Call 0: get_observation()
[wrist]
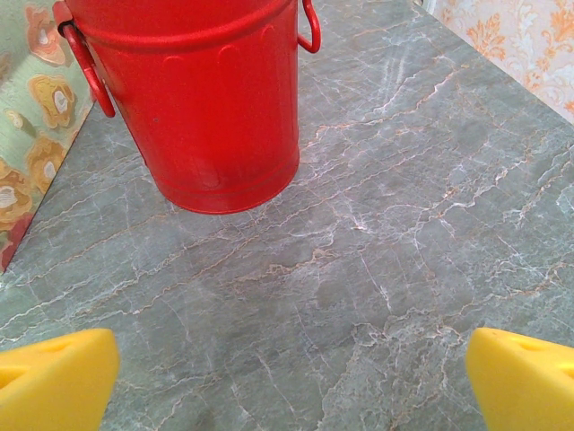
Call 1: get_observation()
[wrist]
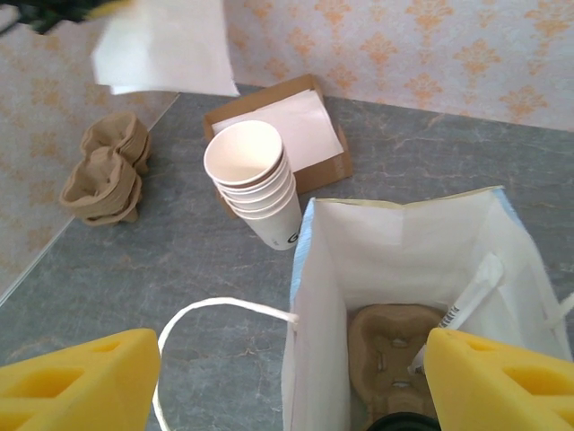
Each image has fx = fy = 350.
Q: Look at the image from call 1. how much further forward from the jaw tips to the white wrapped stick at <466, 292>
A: 113 mm from the fingertips.
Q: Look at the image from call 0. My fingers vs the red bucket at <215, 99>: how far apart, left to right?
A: About 30 mm to the left, I think.
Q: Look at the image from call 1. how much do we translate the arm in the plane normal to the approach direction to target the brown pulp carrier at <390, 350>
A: 113 mm to the right and 241 mm down, then it's aligned.
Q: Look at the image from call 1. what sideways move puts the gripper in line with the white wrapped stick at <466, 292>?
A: Should be 115 mm to the right.
